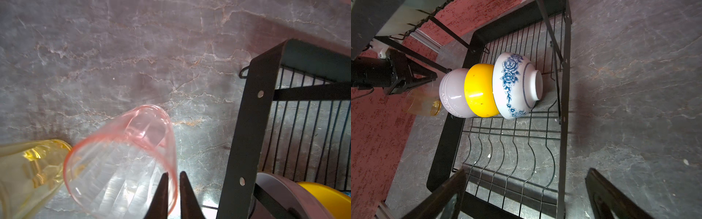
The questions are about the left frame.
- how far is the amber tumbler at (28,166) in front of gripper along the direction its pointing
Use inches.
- 0.8 in.
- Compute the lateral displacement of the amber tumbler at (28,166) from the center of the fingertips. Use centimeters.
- 13.3 cm to the left.
